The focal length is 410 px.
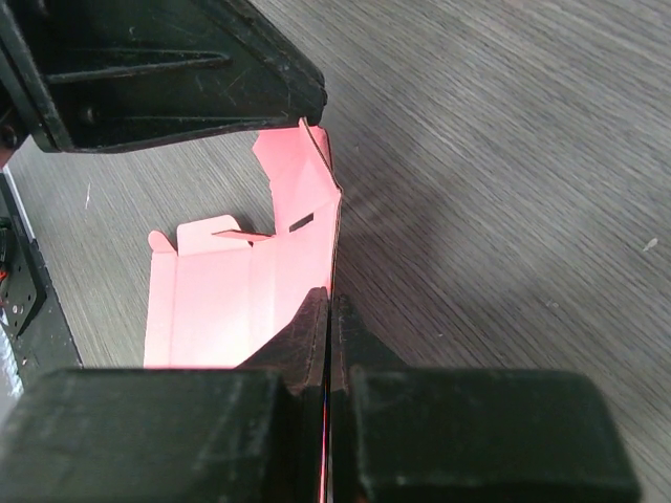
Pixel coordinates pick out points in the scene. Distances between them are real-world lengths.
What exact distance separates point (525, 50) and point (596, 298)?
10.5 centimetres

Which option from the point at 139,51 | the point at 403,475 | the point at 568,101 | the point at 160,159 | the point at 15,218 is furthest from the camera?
the point at 15,218

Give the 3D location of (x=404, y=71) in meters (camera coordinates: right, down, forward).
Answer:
(0.033, -0.088, 0.201)

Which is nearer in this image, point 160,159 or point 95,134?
point 95,134

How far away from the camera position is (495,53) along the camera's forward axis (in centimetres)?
17.7

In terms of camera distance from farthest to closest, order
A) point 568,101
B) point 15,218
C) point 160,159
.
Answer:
point 15,218 → point 160,159 → point 568,101

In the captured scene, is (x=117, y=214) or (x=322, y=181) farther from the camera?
(x=117, y=214)

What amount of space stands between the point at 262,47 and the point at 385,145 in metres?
0.096

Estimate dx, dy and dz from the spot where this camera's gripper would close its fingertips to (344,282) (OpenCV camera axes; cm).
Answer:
(0.7, -0.2, 6.4)

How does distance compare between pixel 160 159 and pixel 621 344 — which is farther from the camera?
pixel 160 159

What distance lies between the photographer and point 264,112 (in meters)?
0.135

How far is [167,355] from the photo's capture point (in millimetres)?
257

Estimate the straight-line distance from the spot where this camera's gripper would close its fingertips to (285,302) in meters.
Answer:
0.056

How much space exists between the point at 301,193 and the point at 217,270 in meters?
0.092

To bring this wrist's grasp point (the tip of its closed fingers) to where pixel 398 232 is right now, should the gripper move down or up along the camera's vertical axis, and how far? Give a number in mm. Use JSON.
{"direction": "up", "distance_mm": 27}

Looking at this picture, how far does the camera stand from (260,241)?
22.5cm

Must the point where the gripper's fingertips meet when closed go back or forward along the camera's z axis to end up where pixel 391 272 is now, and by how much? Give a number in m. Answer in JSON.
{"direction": "forward", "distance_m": 0.049}

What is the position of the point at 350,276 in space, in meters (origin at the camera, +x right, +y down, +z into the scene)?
(0.007, 0.013, 0.211)

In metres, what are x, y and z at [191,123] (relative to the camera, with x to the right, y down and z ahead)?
(-0.047, -0.041, 0.132)

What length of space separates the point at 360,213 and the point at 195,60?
0.113 meters

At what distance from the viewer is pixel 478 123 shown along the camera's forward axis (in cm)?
18.0

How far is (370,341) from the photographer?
0.318ft

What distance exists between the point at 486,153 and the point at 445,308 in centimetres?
7.0

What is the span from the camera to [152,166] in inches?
12.37

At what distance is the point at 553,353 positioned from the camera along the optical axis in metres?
0.158

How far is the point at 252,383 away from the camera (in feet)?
0.114

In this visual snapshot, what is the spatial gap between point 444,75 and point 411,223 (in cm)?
7.0
